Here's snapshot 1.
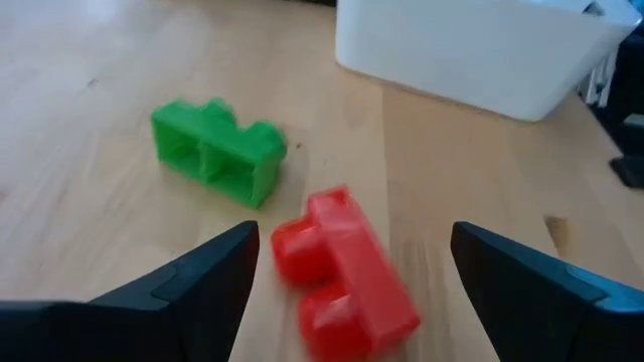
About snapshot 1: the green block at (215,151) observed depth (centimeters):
15.9
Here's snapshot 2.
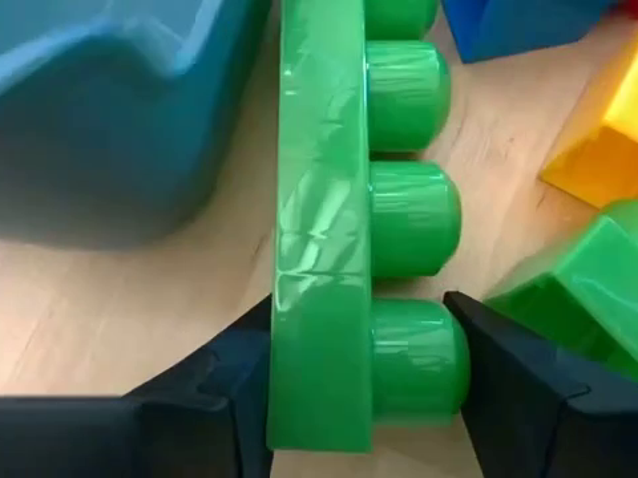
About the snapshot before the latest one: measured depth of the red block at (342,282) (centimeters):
11.9
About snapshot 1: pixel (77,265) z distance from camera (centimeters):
13.7
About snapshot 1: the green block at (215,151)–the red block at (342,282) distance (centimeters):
8.9
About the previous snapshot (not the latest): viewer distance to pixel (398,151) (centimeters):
21.1
